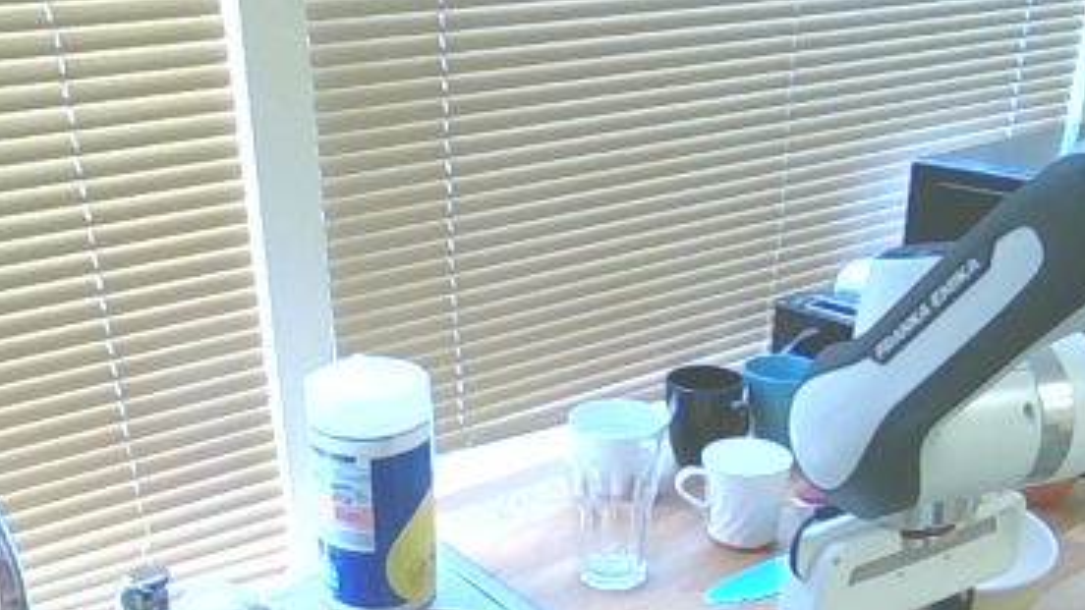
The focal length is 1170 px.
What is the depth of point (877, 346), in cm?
60.4
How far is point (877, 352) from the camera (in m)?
0.604
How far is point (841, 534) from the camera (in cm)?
76.1
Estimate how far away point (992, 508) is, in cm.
79.1
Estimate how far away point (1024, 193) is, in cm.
51.5
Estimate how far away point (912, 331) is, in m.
0.579
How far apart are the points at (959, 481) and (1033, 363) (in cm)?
7.6
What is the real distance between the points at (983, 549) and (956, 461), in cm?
22.9
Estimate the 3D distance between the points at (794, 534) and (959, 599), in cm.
17.3
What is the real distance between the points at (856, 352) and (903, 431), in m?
0.052
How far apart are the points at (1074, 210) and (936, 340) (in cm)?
9.3
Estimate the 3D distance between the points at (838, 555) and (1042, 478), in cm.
13.8
